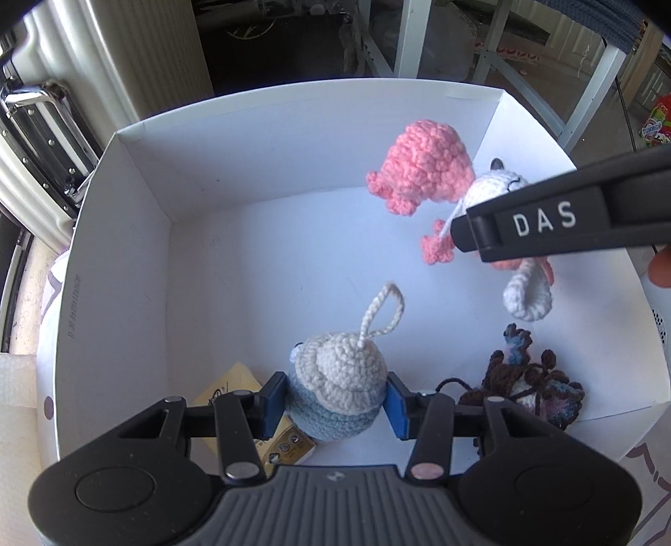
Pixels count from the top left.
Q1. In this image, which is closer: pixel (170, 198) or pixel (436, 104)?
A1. Pixel (436, 104).

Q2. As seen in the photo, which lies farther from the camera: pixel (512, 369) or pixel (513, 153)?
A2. Pixel (513, 153).

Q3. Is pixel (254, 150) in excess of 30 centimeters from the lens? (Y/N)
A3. N.

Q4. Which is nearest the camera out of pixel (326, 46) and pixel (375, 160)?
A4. Pixel (375, 160).

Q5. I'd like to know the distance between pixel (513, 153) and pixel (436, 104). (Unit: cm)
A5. About 7.6 centimeters.

